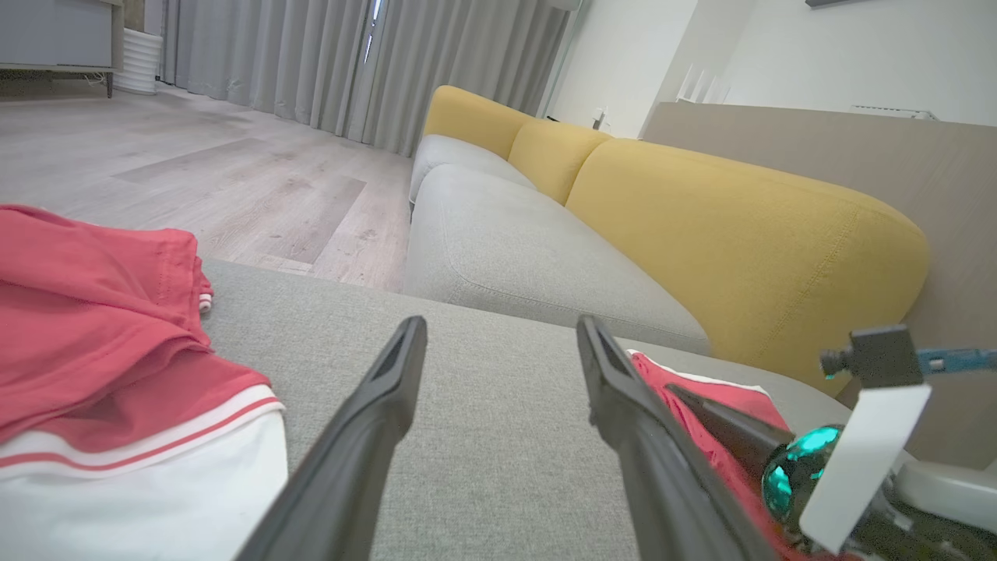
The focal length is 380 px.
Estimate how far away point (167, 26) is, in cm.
261.9
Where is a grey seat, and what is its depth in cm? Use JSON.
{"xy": [507, 258], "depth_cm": 65.6}
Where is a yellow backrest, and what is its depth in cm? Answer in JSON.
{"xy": [787, 258], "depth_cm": 68.5}
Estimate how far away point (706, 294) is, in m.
0.83
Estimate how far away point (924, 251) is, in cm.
66.4
